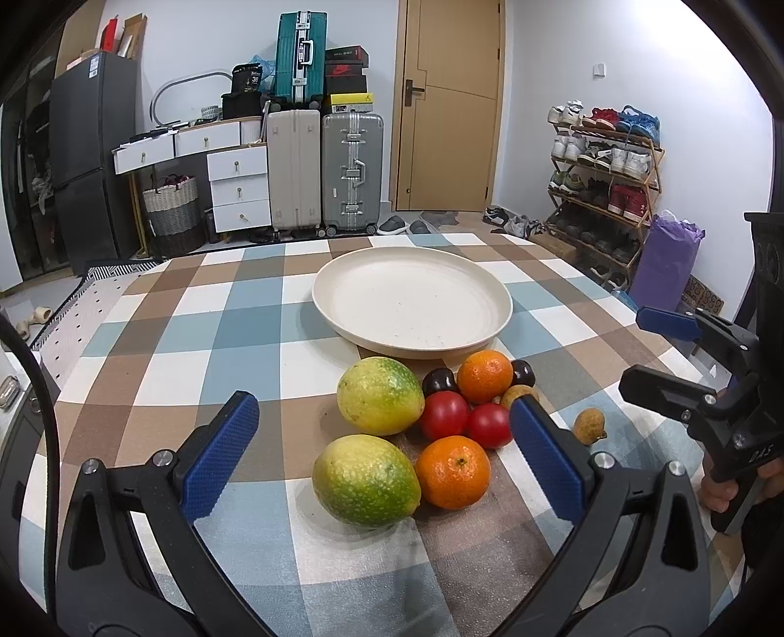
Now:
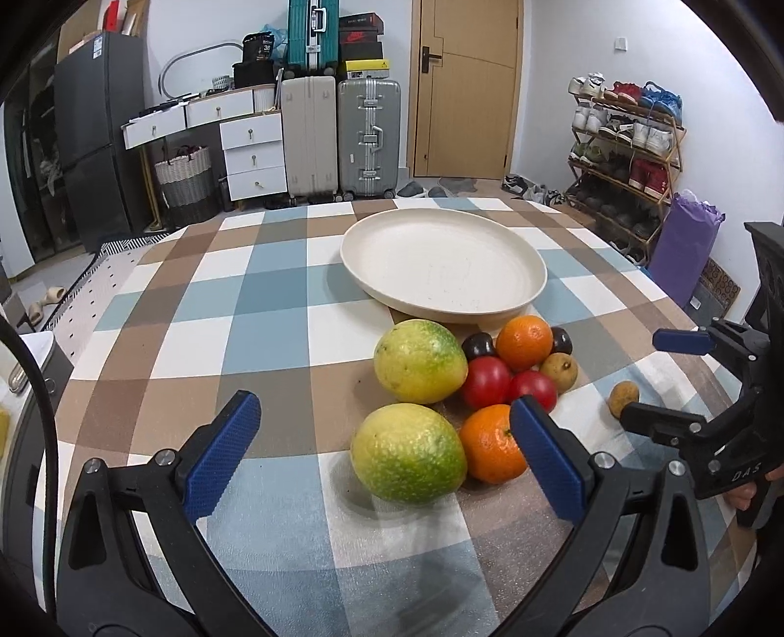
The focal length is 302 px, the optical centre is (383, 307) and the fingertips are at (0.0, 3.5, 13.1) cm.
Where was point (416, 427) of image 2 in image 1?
[368, 456]
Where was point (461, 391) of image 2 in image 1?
[420, 424]
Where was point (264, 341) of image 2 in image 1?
[239, 375]
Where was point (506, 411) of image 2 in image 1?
[460, 441]
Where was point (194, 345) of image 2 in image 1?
[174, 376]
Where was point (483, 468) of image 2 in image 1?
[437, 495]
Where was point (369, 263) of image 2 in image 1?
[339, 302]
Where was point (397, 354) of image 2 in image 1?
[355, 389]
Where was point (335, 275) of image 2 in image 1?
[308, 312]
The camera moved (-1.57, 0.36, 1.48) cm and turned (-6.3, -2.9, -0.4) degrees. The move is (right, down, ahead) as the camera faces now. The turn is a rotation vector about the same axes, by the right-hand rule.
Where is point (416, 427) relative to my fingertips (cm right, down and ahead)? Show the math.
In image 1: (368, 456)
Lens distortion: too large to triangulate
Depth ≈ 12.8 cm
Right of the camera ≈ 1.5 cm
Down from the camera ≈ 5.4 cm
Offset = (right, down, depth) - fingertips = (1.5, 5.4, 12.8) - (0.0, 3.5, 13.1) = (1.5, 1.9, -0.3) cm
Would closing now pinch that exact spot? no
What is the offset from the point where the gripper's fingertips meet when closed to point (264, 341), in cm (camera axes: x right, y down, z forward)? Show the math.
In image 1: (239, 375)
Lens distortion: too large to triangulate
Depth ≈ 23.8 cm
Right of the camera ≈ -10.0 cm
Down from the camera ≈ 2.9 cm
Offset = (right, down, depth) - fingertips = (-10.0, 2.9, 23.8) - (0.0, 3.5, 13.1) = (-10.0, -0.6, 10.7) cm
Would closing now pinch that exact spot? no
